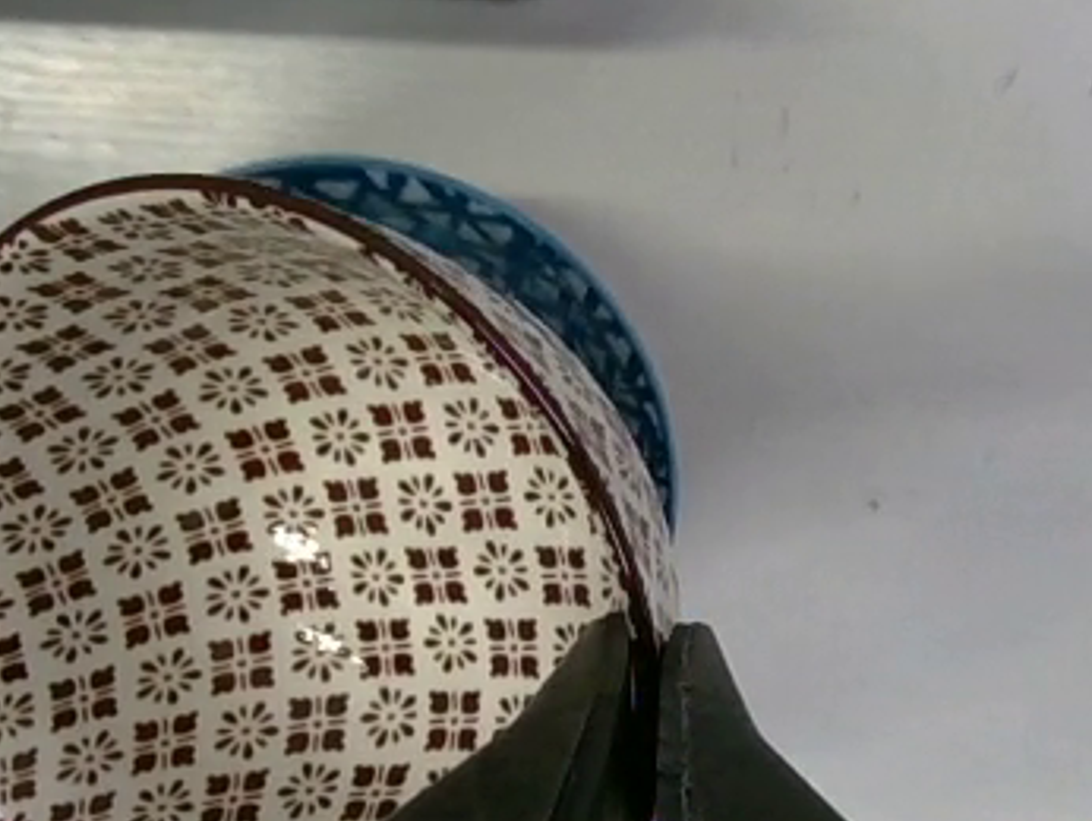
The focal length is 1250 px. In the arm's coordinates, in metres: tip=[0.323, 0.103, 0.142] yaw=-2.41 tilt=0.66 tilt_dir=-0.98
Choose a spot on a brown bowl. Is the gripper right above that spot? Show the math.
Brown bowl: pixel (244, 535)
Spot straight below the gripper: (611, 451)
Error right in the picture: about -0.060 m
Error up in the picture: about 0.002 m
Picture right, in the arm's axes = (cos(yaw), sin(yaw)) = (cos(-2.41), sin(-2.41)) = (-0.744, -0.668)
Picture up, in the arm's axes = (-sin(yaw), cos(yaw)) = (0.668, -0.744)
Move = error right * picture right + error up * picture up = -0.060 * (-0.744, -0.668) + 0.002 * (0.668, -0.744) = (0.046, 0.039) m
Target = tip + move = (0.323, 0.103) + (0.046, 0.039) = (0.369, 0.142) m
Distance to move = sqrt(0.046^2 + 0.039^2) = 0.060 m
Lined up (within 0.02 m)? 0.060 >= 0.02, so no
